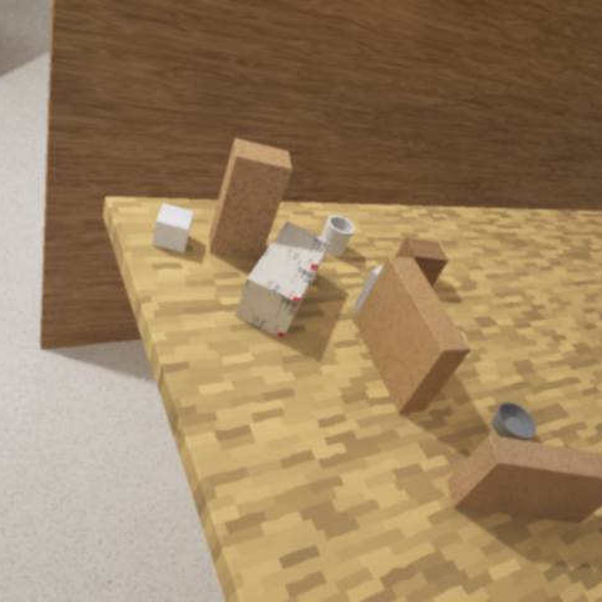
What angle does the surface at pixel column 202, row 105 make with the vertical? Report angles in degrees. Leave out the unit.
0
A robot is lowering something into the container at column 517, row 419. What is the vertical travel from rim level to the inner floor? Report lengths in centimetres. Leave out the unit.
1.3
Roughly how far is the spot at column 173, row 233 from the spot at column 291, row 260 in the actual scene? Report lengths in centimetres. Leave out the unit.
12.3
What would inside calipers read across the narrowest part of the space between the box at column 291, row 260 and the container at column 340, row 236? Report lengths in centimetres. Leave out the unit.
4.8
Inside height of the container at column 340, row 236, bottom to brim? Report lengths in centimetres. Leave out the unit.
3.1
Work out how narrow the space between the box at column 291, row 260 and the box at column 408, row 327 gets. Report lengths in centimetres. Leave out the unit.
5.8
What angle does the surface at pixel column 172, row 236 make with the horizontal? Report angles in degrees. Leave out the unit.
90
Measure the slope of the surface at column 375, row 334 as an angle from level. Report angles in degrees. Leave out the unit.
90
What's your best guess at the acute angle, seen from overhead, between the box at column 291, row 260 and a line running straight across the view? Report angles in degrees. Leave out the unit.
72
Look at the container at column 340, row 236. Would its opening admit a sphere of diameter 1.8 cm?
Yep.
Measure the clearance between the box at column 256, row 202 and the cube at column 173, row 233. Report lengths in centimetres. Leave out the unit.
2.2
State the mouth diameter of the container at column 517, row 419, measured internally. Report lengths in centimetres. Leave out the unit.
3.9
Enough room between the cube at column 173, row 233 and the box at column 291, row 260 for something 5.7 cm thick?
Yep.
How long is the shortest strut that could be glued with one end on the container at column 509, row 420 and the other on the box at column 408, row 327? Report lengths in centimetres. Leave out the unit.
7.3
